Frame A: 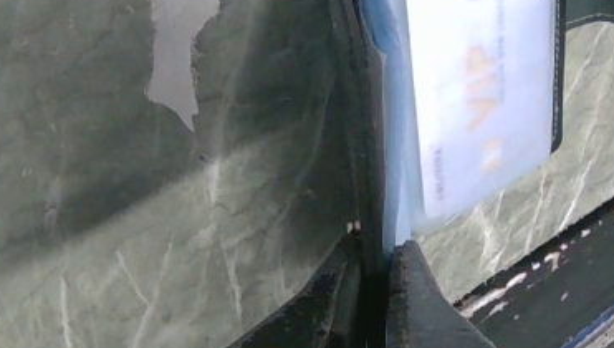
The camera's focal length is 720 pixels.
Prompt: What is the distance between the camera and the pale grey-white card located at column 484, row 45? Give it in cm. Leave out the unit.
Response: 19.2

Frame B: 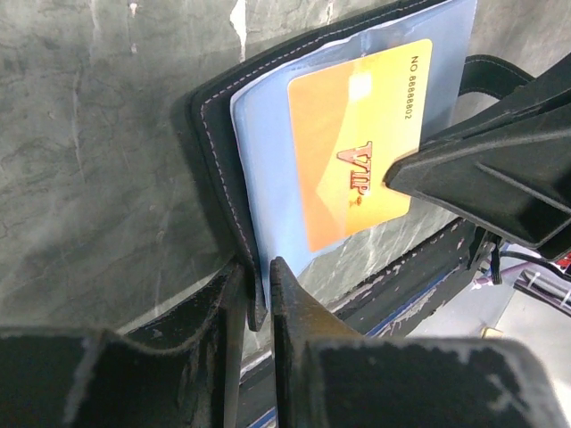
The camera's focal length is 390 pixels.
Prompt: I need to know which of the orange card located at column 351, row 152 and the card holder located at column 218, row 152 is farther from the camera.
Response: orange card

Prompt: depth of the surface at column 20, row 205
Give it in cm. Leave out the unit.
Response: 9.2

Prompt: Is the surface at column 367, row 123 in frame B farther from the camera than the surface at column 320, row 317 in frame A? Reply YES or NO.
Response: YES

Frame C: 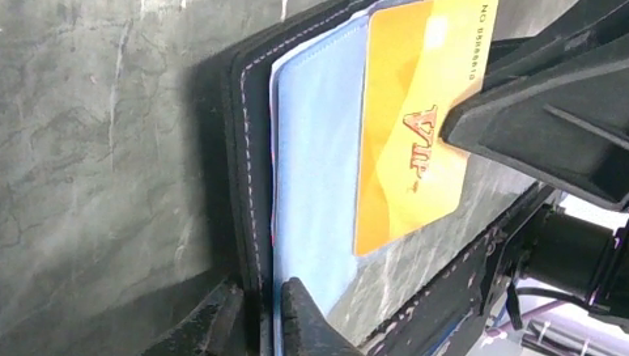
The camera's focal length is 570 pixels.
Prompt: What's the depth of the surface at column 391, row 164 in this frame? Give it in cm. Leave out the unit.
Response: 18.8

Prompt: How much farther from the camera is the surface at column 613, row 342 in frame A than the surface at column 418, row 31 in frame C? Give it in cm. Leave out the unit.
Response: 16.4

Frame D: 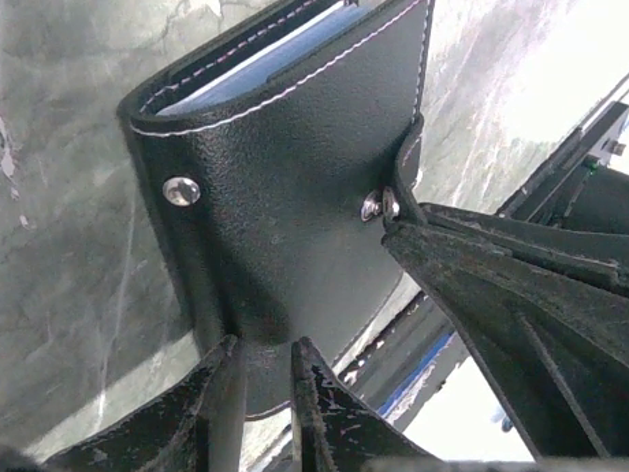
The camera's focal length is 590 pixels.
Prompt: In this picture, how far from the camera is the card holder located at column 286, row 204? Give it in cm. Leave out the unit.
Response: 12.9

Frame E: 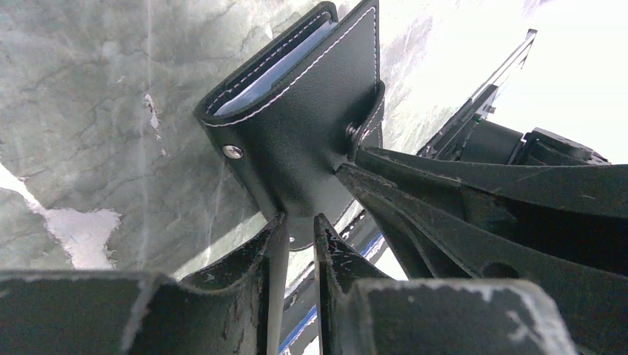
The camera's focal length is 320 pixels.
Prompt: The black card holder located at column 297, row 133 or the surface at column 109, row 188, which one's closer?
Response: surface at column 109, row 188

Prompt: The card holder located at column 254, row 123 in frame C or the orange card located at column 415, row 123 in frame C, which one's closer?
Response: card holder

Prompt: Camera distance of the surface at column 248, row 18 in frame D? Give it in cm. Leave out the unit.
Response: 12.5

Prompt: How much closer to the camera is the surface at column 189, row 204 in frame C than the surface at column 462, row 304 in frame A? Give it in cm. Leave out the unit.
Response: 12.7

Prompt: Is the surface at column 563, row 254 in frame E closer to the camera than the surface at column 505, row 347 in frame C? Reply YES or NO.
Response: YES

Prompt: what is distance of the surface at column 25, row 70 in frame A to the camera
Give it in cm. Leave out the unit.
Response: 14.4

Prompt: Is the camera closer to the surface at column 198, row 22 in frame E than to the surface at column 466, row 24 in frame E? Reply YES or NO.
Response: YES

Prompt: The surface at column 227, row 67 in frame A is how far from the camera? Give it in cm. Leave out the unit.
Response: 16.8

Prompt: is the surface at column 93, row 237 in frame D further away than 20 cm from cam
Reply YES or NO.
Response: NO

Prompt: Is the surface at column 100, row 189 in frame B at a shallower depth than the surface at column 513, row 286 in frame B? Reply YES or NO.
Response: YES

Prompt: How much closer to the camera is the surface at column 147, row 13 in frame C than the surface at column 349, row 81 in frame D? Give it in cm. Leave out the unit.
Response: 2.0

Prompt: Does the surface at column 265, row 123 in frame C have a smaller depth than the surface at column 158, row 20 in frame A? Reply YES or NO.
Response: YES

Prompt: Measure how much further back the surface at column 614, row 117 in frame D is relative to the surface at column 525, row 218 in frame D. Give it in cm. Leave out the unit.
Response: 8.7

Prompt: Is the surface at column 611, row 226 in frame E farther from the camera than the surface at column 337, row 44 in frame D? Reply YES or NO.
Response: NO

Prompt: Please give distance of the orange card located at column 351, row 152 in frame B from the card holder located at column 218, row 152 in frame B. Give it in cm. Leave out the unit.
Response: 6.3

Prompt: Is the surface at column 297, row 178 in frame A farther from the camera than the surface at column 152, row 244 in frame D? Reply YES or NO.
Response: YES

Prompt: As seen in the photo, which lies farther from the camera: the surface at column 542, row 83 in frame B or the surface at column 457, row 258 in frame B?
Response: surface at column 457, row 258 in frame B

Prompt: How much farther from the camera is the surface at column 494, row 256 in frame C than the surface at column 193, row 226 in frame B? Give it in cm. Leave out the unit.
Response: 28.8

